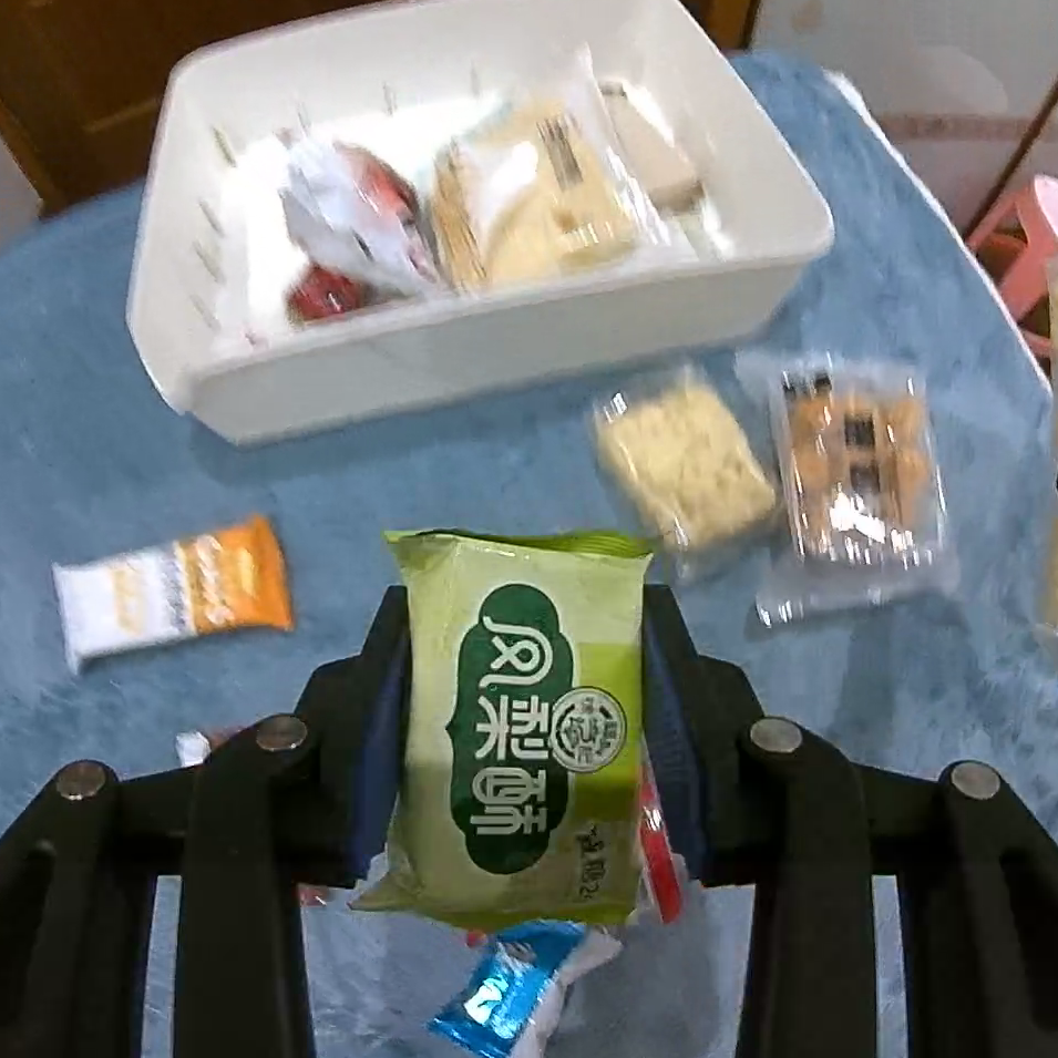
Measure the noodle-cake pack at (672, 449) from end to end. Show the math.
Physical size ≈ 7.7 cm
Endpoints: (639, 393), (728, 541)
Size in the image = √((728 - 639)² + (541 - 393)²) = 173 px
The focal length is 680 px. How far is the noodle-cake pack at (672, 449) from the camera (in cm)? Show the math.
Depth = focal length × physical size / size in the image = 680 × 7.7 / 173 = 30.3 cm
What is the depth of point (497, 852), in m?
0.09
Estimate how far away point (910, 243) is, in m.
0.38
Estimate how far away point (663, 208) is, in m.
0.37
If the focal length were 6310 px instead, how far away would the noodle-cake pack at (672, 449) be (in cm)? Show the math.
Depth = focal length × physical size / size in the image = 6310 × 7.7 / 173 = 280.8 cm
